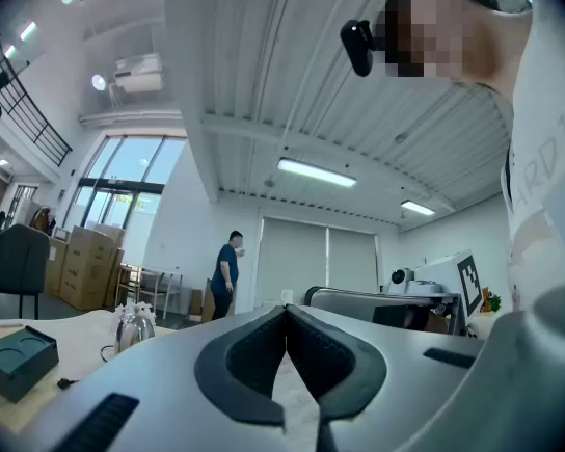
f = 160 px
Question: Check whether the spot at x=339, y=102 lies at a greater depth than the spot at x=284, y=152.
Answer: no

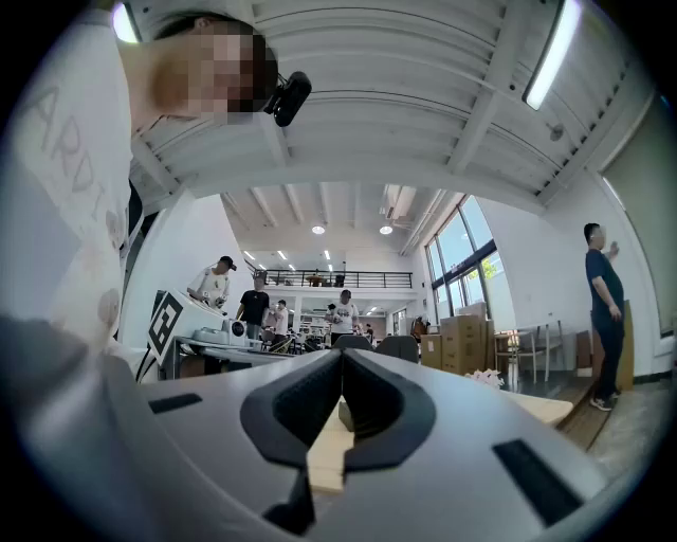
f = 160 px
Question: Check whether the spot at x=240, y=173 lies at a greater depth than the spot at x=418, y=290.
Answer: no

